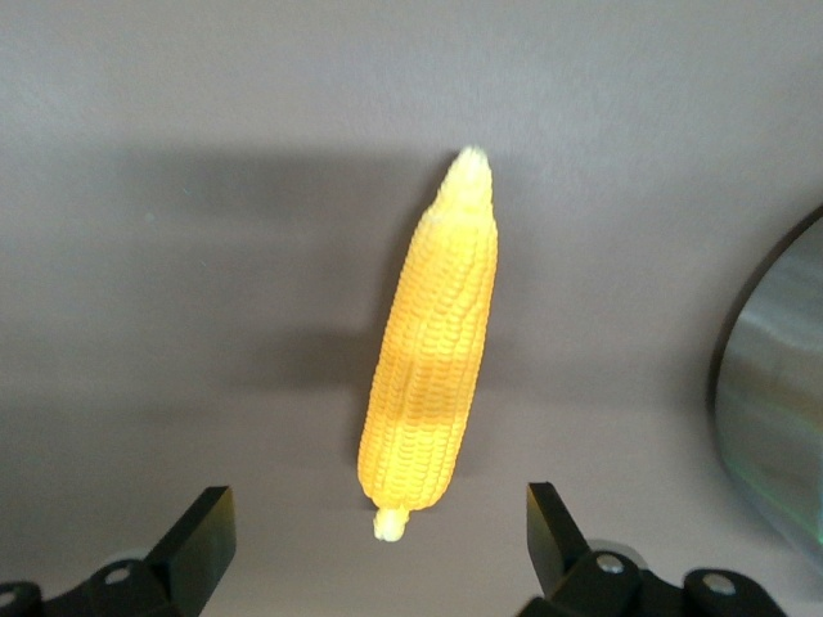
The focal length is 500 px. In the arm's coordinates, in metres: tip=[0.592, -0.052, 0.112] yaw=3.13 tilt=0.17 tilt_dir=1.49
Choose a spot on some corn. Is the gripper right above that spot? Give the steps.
Corn: pixel (427, 372)
Where the gripper would land: (391, 400)
Error right in the image ≈ 0.017 m
Error up in the image ≈ 0.015 m
Image right, in the arm's axes = (cos(yaw), sin(yaw)) = (cos(3.13), sin(3.13)) = (-1.000, 0.012)
Image up, in the arm's axes = (-sin(yaw), cos(yaw)) = (-0.012, -1.000)
Move = error right * image right + error up * image up = 0.017 * (-1.000, 0.012) + 0.015 * (-0.012, -1.000) = (-0.017, -0.015) m
Target = tip + move = (0.592, -0.052) + (-0.017, -0.015) = (0.575, -0.067) m
Distance to move = sqrt((-0.017)^2 + (-0.015)^2) = 0.023 m
Lined up (within 0.02 m)? 0.023 >= 0.02, so no
